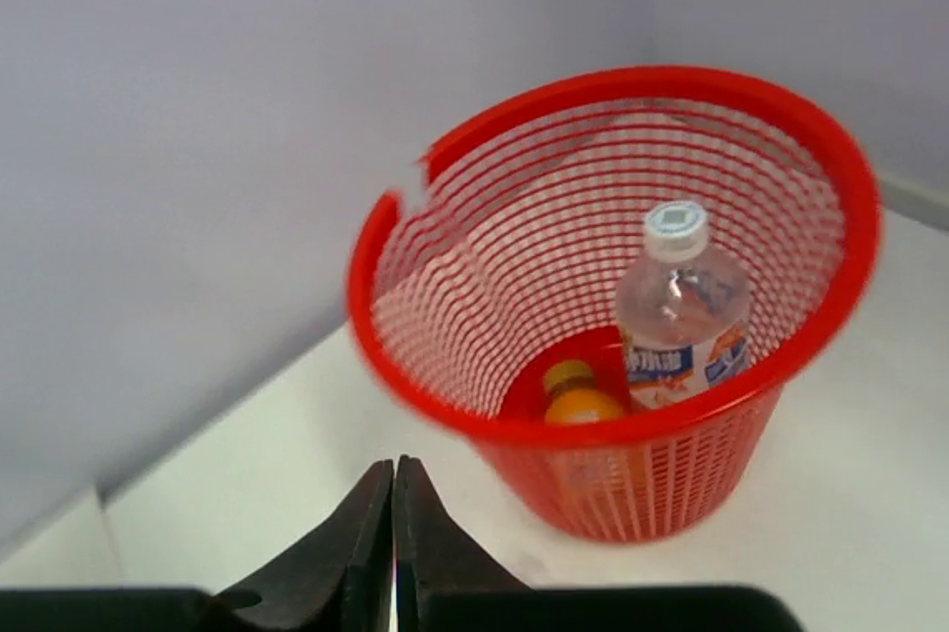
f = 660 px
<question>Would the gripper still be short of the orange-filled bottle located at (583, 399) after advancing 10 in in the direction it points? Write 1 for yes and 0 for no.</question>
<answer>0</answer>
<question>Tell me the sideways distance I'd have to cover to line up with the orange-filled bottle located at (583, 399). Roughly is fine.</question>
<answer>Right 12 cm</answer>
